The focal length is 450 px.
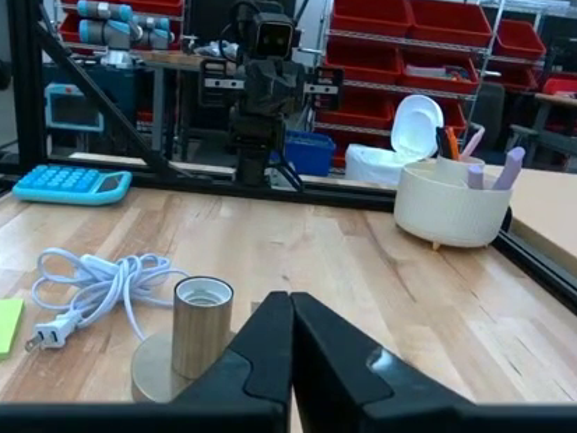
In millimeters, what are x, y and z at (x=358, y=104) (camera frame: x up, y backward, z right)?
(731, -2974, 444)

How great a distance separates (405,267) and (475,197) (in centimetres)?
12.5

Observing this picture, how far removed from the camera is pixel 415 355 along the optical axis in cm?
38.1

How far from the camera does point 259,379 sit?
6.2 centimetres

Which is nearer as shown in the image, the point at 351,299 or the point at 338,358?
the point at 338,358

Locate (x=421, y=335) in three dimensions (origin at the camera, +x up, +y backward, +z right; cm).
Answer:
(-10.7, -40.9, 11.7)

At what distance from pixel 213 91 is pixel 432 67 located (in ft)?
9.333

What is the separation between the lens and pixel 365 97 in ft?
9.760

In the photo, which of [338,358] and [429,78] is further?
[429,78]

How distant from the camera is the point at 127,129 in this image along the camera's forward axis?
661 mm

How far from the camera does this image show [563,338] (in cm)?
43.8

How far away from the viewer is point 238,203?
2.204 ft

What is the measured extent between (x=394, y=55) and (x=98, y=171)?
2.649m

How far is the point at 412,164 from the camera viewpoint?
0.658m

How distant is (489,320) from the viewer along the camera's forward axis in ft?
1.474

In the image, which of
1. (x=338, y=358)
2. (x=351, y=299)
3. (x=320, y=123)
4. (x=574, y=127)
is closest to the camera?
(x=338, y=358)

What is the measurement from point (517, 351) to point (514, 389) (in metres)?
0.057

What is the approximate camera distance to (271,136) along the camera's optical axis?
66.5 centimetres

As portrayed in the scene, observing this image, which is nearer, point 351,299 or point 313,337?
point 313,337

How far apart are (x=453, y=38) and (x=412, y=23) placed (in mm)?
305

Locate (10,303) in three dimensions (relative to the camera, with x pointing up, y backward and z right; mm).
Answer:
(-73, -349, -232)

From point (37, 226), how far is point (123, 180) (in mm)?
155

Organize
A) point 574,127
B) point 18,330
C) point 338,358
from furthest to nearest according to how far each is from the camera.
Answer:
point 574,127 → point 18,330 → point 338,358
